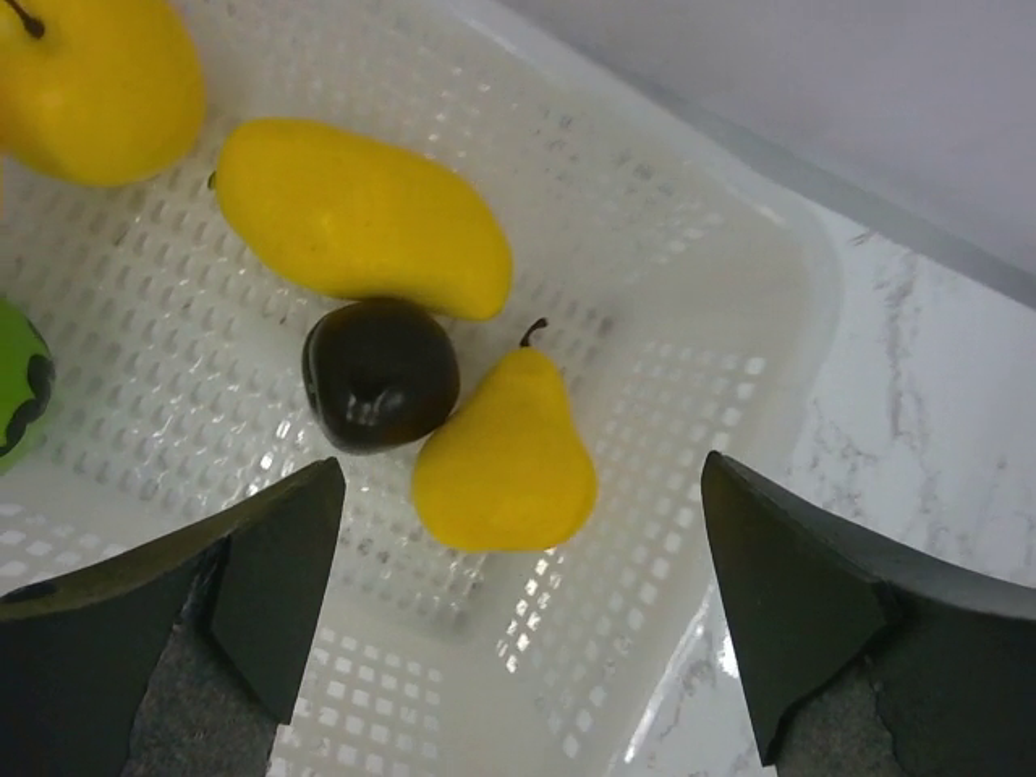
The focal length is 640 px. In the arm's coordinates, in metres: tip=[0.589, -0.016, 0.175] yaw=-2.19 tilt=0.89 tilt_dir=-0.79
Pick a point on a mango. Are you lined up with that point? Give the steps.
Mango: at (363, 219)
Going straight down, the gripper lands at: (473, 436)
Error right in the picture ≈ -0.041 m
Error up in the picture ≈ 0.081 m
Picture right, in the arm's axes = (cos(yaw), sin(yaw)) = (cos(-2.19), sin(-2.19)) = (-0.580, -0.814)
Picture up, in the arm's axes = (-sin(yaw), cos(yaw)) = (0.814, -0.580)
Move = error right × picture right + error up × picture up = -0.041 × (-0.580, -0.814) + 0.081 × (0.814, -0.580) = (0.090, -0.014) m
Goal = tip + move = (0.589, -0.016) + (0.090, -0.014) = (0.679, -0.030) m
Distance to move = √(0.090² + (-0.014)²) = 0.091 m
Lined up (within 0.02 m)? 0.091 ≥ 0.02, so no
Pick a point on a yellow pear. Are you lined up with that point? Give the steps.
Yellow pear: at (504, 470)
Going straight down, the gripper lands at: (473, 436)
Error right in the picture ≈ 0.011 m
Error up in the picture ≈ -0.013 m
Picture right, in the arm's axes = (cos(yaw), sin(yaw)) = (cos(-2.19), sin(-2.19)) = (-0.580, -0.814)
Picture up, in the arm's axes = (-sin(yaw), cos(yaw)) = (0.814, -0.580)
Move = error right × picture right + error up × picture up = 0.011 × (-0.580, -0.814) + (-0.013) × (0.814, -0.580) = (-0.017, -0.001) m
Goal = tip + move = (0.589, -0.016) + (-0.017, -0.001) = (0.572, -0.017) m
Distance to move = √((-0.017)² + (-0.001)²) = 0.017 m
Lined up (within 0.02 m)? 0.017 < 0.02, so yes
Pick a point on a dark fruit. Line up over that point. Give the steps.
Dark fruit: at (381, 373)
Going straight down, the gripper lands at: (473, 436)
Error right in the picture ≈ -0.035 m
Error up in the picture ≈ 0.025 m
Picture right, in the arm's axes = (cos(yaw), sin(yaw)) = (cos(-2.19), sin(-2.19)) = (-0.580, -0.814)
Picture up, in the arm's axes = (-sin(yaw), cos(yaw)) = (0.814, -0.580)
Move = error right × picture right + error up × picture up = -0.035 × (-0.580, -0.814) + 0.025 × (0.814, -0.580) = (0.041, 0.014) m
Goal = tip + move = (0.589, -0.016) + (0.041, 0.014) = (0.630, -0.002) m
Distance to move = √(0.041² + 0.014²) = 0.043 m
Lined up to begin with (within 0.02 m)? 0.043 ≥ 0.02, so no
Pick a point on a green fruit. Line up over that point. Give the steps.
Green fruit: at (15, 381)
Going straight down, the gripper lands at: (473, 436)
Error right in the picture ≈ -0.156 m
Error up in the picture ≈ 0.023 m
Picture right, in the arm's axes = (cos(yaw), sin(yaw)) = (cos(-2.19), sin(-2.19)) = (-0.580, -0.814)
Picture up, in the arm's axes = (-sin(yaw), cos(yaw)) = (0.814, -0.580)
Move = error right × picture right + error up × picture up = -0.156 × (-0.580, -0.814) + 0.023 × (0.814, -0.580) = (0.109, 0.114) m
Goal = tip + move = (0.589, -0.016) + (0.109, 0.114) = (0.698, 0.098) m
Distance to move = √(0.109² + 0.114²) = 0.158 m
Lined up to begin with (within 0.02 m)? 0.158 ≥ 0.02, so no
